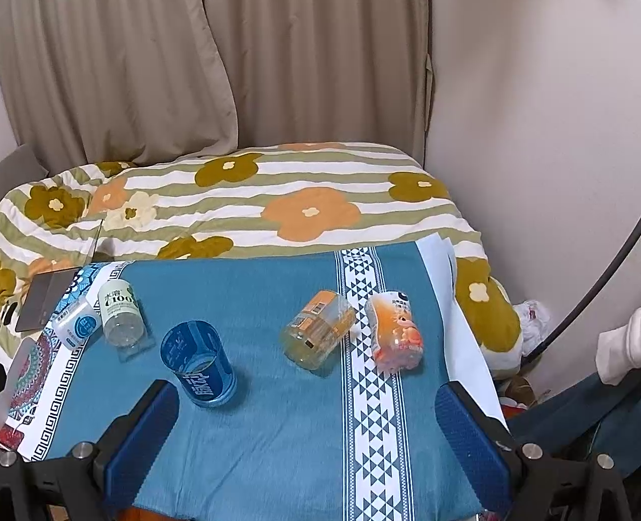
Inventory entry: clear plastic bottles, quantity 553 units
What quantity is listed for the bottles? The listed quantity is 553 units.
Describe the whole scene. A table covered with a blue, white-patterned cloth holds several small bottles and containers, along with a blue cup. Behind it is a bed with a striped, flowered cover, with beige curtains at the back and a plain pale wall on the right. Dark gripper jaws with blue pads reach in from the bottom corners.
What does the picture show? A two-jawed gripper faces a cloth-covered table with bottles and a blue cup on it, in front of a bed.
Need depth of the quilt seen at 253,191 from the camera. I need it in centimeters. 103
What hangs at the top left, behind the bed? It is a beige curtain.
